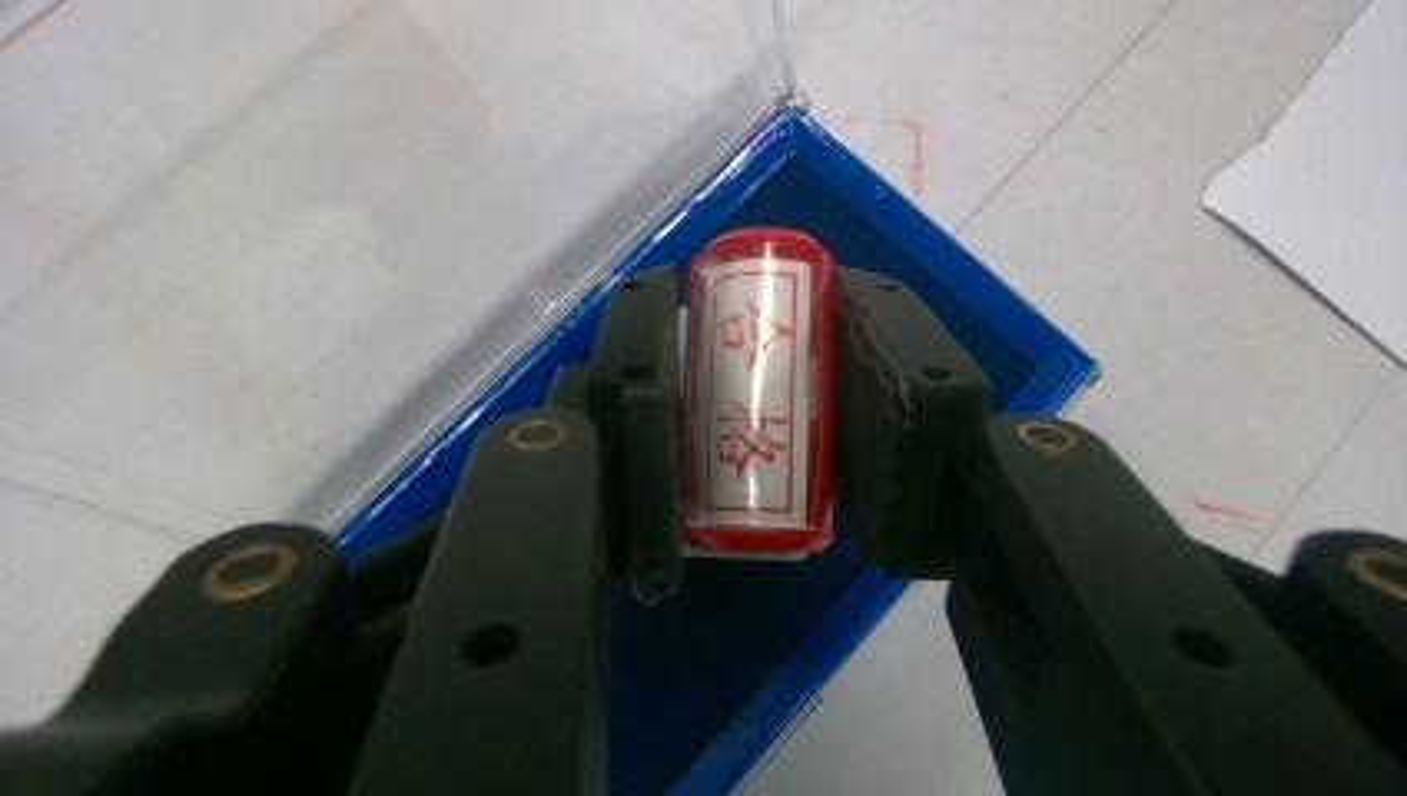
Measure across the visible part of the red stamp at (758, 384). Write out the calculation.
Physical span ≈ 4.6 cm
Edge pixels: (758, 230), (758, 555)
Span in the image = 555 − 230 = 325 px
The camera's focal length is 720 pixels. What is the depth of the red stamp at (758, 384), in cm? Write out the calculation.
Depth = focal length × physical span ÷ span in the image = 720 × 4.6 ÷ 325 = 10.2 cm
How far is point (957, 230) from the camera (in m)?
0.164
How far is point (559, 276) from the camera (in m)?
0.159
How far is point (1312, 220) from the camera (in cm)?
16.5
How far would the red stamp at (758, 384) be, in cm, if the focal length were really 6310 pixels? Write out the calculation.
Depth = focal length × physical span ÷ span in the image = 6310 × 4.6 ÷ 325 = 89.3 cm
